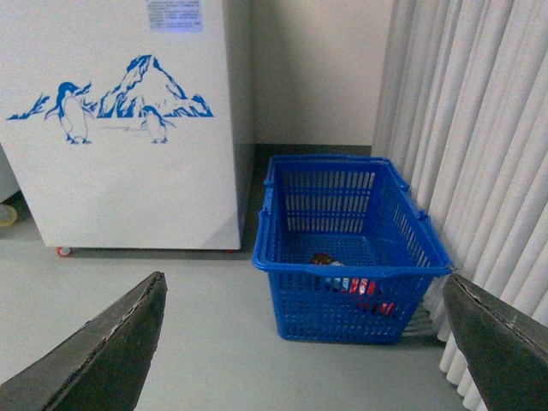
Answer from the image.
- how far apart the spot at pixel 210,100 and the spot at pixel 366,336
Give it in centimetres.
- About 58.1 centimetres.
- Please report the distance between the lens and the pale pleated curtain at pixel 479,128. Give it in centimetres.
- Roughly 53.2 centimetres from the viewpoint.
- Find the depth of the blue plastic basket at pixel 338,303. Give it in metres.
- Depth: 0.666 metres.
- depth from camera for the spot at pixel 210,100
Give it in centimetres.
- About 68.5 centimetres from the camera.
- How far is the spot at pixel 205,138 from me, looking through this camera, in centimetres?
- Around 72.4 centimetres.
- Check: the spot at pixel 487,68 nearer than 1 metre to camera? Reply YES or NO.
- YES
